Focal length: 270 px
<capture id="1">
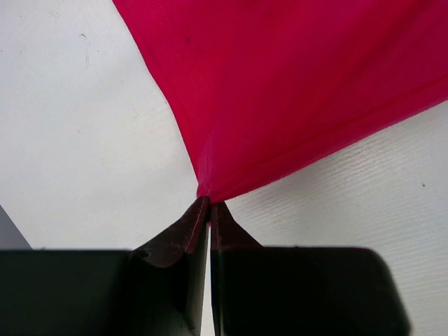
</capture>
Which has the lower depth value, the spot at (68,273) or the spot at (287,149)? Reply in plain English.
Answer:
The spot at (68,273).
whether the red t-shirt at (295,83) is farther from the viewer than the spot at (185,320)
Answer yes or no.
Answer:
yes
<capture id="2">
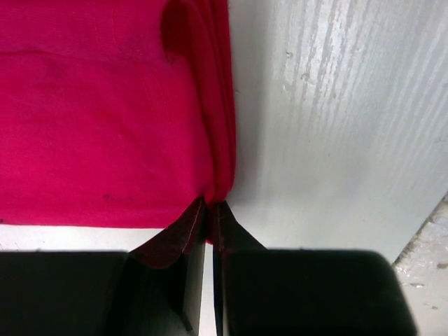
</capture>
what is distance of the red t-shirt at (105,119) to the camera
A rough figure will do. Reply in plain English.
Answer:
Its depth is about 0.13 m.
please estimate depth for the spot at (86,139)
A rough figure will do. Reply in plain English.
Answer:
Close to 0.13 m.
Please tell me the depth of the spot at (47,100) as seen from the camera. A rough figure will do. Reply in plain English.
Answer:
Depth: 0.12 m.
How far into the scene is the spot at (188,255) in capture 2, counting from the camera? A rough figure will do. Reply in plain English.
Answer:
The depth is 0.09 m.
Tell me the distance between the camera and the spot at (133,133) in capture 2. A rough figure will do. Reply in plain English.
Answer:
0.13 m.
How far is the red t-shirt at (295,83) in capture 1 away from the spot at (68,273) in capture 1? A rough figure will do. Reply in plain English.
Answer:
I get 0.16 m.
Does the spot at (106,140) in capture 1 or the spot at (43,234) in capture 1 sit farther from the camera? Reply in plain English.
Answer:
Looks like the spot at (43,234) in capture 1.
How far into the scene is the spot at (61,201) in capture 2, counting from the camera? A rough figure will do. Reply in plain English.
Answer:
Somewhere near 0.16 m.
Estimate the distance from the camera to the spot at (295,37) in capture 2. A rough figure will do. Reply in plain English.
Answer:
The spot at (295,37) in capture 2 sits about 0.10 m away.
